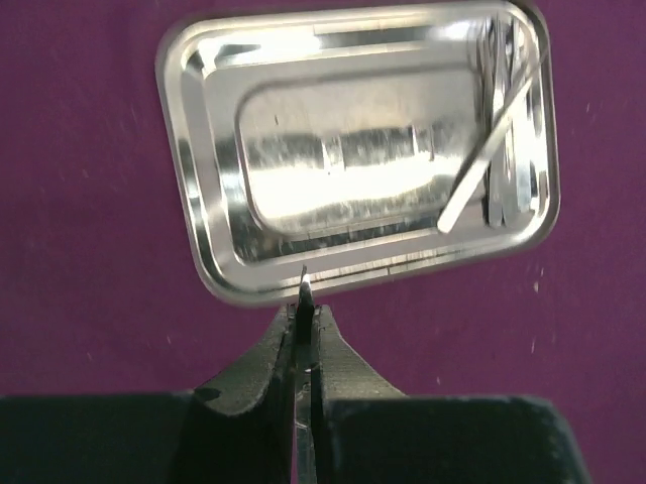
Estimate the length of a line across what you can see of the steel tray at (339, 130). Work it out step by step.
True span ≈ 25.4 cm
Opposite edges: (175, 166), (554, 136)
Span in the image = √((554 − 175)² + (166 − 136)²) = 380 px
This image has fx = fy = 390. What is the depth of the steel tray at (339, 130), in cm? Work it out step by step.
Depth = focal length × true span ÷ span in the image = 390 × 25.4 ÷ 380 = 26.1 cm
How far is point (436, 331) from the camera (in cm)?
27.4
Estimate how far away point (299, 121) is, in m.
0.238
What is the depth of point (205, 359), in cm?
24.1
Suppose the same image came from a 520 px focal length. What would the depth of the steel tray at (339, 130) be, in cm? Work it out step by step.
Depth = focal length × true span ÷ span in the image = 520 × 25.4 ÷ 380 = 34.8 cm
